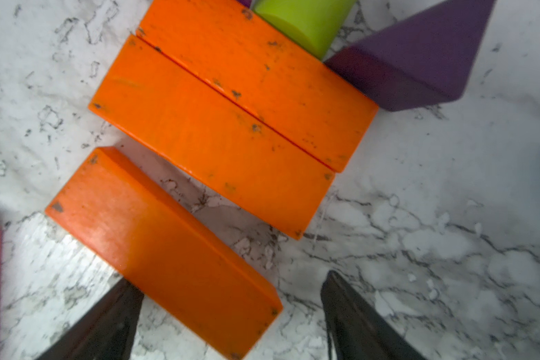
Query: Lateral offset, tool tip to the loose orange wooden bar, in centimeters? No need to be exact.
Result: 3 cm to the left
Query: Quick sanity check: is the lime-green wooden stub closer than 4 cm to the end effector tips?
Result: nope
Query: what depth is the loose orange wooden bar at
Answer in centimeters. No need to be exact.
Result: approx. 8 cm
